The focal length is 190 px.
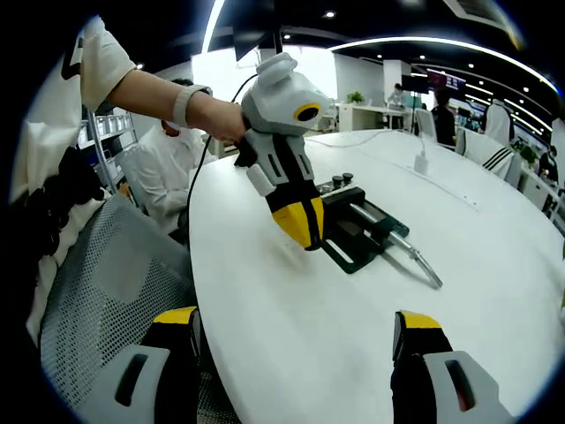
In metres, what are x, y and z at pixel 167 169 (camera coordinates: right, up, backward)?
(-0.581, 0.255, -0.700)

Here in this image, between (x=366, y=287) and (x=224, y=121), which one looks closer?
(x=224, y=121)

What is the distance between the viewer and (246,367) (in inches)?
5.46

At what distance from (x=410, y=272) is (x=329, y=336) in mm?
136

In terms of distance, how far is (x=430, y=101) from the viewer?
2448 millimetres

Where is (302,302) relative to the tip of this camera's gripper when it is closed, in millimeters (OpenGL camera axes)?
(7, -25, -70)

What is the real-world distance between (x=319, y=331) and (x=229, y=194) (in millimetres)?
350

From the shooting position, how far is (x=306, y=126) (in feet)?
0.601

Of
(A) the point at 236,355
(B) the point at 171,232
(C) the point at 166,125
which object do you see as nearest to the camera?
(A) the point at 236,355

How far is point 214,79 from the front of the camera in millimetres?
2845

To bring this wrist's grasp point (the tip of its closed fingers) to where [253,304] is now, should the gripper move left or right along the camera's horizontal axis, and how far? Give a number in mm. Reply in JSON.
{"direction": "left", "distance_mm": 48}

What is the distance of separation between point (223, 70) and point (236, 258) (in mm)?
4401

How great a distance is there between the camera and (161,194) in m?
0.706

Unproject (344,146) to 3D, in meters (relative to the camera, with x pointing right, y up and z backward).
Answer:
(0.197, 0.295, -0.648)

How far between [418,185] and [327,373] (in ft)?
1.469

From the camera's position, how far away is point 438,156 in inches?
22.61

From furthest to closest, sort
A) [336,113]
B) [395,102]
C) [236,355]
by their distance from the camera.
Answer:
[336,113] → [395,102] → [236,355]

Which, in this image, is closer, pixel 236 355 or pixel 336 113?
pixel 236 355

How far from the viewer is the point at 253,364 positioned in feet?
0.463

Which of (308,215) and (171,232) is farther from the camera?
(171,232)

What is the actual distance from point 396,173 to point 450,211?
192 millimetres

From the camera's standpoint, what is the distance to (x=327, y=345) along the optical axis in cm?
15.3

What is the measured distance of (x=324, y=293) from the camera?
20.1cm

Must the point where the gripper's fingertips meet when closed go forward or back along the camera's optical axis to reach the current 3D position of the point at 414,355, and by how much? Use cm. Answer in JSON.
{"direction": "back", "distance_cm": 7.0}

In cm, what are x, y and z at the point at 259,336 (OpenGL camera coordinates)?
(-3.4, -11.5, -16.6)

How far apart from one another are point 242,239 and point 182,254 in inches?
4.30

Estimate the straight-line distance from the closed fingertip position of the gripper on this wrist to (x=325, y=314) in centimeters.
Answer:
7.2
